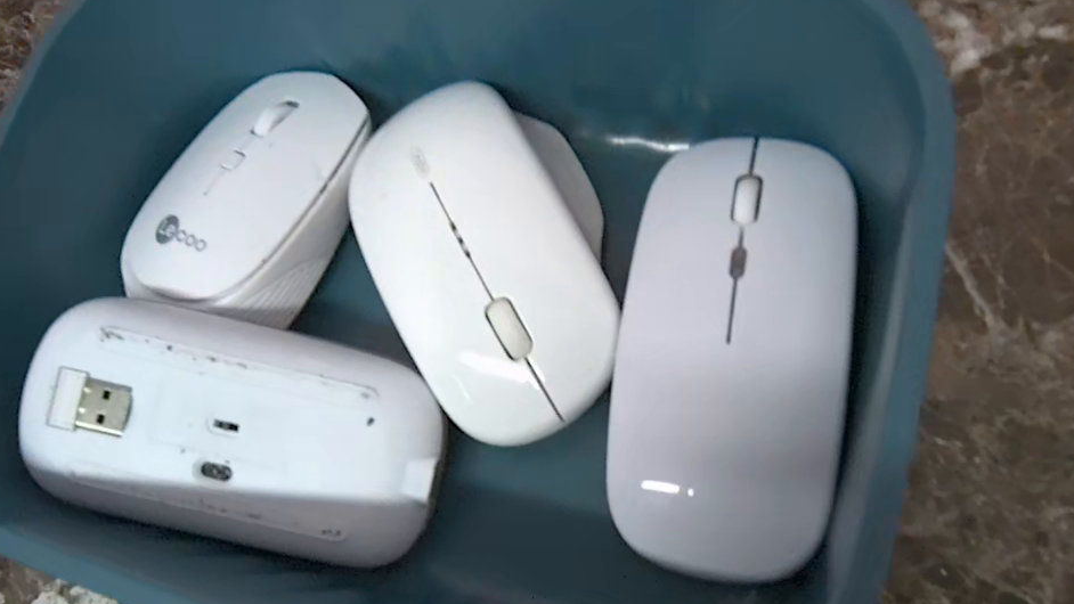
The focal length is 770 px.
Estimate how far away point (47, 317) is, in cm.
22.5
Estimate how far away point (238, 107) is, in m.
0.25
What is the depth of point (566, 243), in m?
0.20
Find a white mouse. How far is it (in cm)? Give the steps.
Location: (729, 352)
Opposite edges: (704, 577), (765, 139)
Span in the image = sqrt((765 - 704)^2 + (577 - 139)^2) = 442 px
True span: about 10.8 cm
Distance = focal length * true span / span in the image = 770 * 10.8 / 442 = 18.8 cm
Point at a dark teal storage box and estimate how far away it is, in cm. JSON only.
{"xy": [525, 7], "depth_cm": 20.6}
